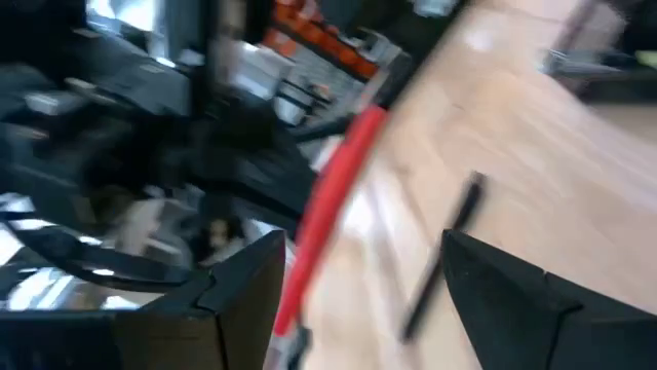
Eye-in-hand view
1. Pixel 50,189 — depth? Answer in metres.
0.140 metres
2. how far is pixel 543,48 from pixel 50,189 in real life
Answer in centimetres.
33.7 centimetres
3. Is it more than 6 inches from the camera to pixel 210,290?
nope
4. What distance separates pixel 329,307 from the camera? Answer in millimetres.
393 millimetres
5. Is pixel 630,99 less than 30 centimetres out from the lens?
yep
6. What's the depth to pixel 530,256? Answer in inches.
7.8 inches
